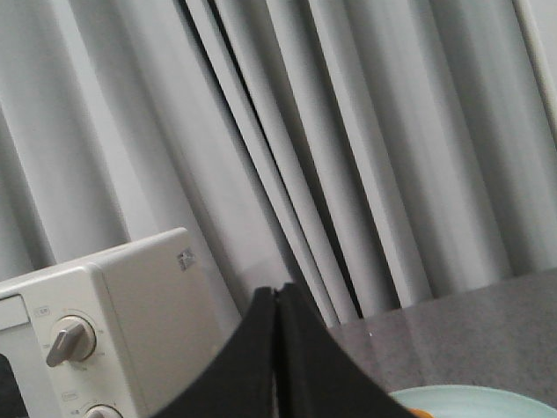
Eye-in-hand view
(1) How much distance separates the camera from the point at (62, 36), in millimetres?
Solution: 683 mm, roughly.
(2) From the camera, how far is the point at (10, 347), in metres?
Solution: 0.375 m or so.
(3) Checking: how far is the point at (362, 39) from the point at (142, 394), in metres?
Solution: They're about 0.539 m apart.
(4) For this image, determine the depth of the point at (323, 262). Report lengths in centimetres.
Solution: 63.9 cm or so.
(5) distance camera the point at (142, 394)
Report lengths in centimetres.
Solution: The point at (142, 394) sits about 34.3 cm away.
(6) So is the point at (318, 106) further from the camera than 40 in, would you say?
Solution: nope
